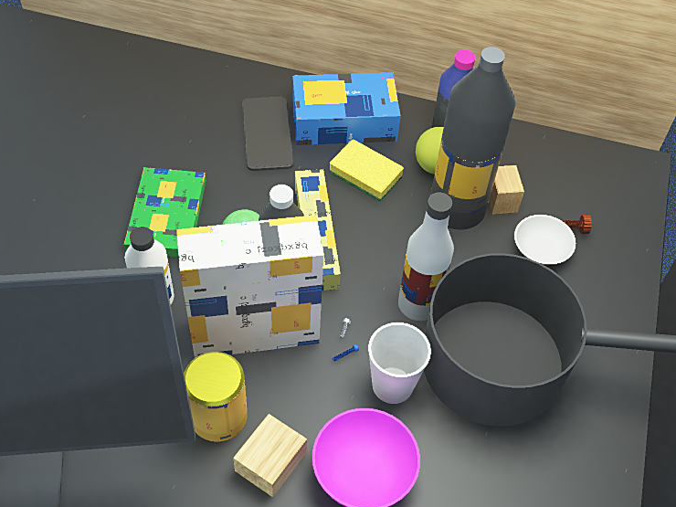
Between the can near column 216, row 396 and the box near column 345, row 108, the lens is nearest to the can.
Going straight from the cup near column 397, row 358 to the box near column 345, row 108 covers 0.43 meters.
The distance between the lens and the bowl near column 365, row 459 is 1.19 meters.
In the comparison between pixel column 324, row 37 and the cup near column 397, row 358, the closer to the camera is the cup near column 397, row 358.
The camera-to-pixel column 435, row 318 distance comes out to 1.30 meters.
